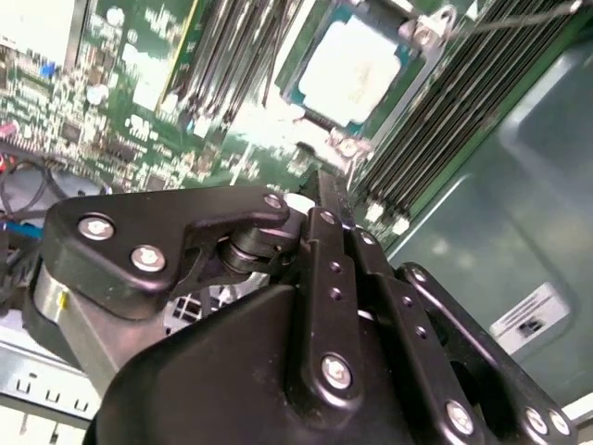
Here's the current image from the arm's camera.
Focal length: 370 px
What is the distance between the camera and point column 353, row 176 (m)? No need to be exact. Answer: ~0.24 metres
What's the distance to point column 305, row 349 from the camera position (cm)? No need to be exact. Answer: ~7 centimetres
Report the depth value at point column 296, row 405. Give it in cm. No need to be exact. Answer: ~6 centimetres
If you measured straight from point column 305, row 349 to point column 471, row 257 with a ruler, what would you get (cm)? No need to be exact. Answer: ~15 centimetres
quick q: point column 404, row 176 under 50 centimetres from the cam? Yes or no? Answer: yes
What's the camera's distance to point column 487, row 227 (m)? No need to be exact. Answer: ~0.19 metres
